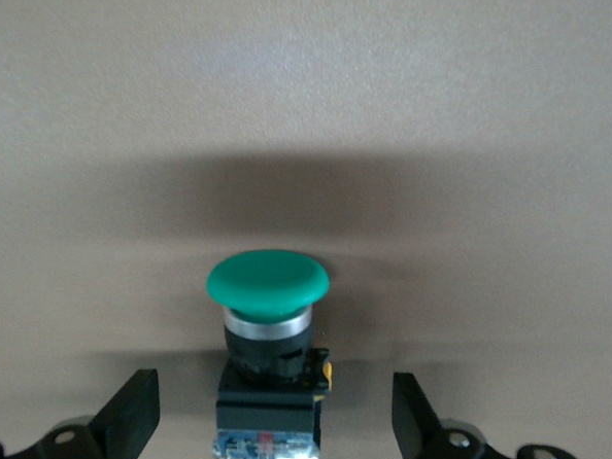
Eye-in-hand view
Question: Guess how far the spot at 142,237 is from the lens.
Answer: About 14.6 cm

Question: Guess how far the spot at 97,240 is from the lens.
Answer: About 14.7 cm

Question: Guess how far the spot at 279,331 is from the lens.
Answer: About 12.2 cm

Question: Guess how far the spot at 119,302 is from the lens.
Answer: About 15.3 cm

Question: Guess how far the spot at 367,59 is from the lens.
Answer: About 12.8 cm

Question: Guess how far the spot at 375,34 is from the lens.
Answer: About 12.6 cm

